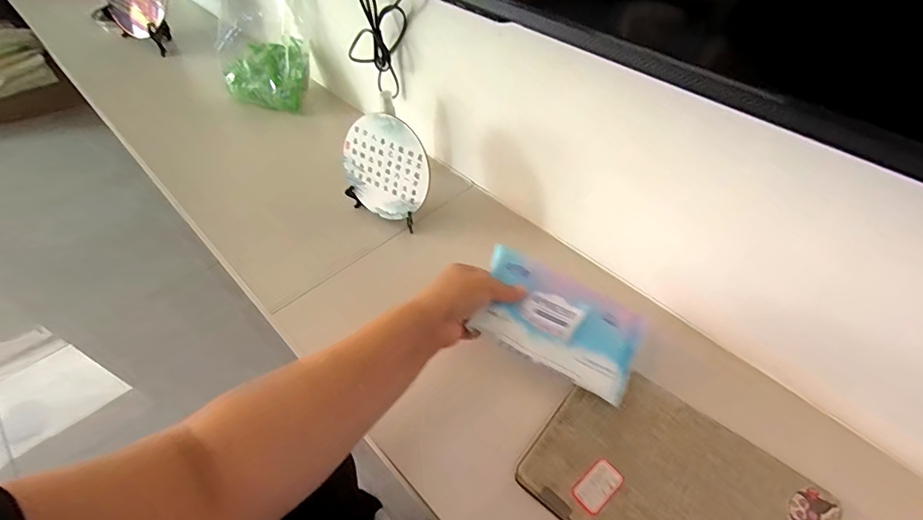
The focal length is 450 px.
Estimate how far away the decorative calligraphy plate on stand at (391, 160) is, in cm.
56.5
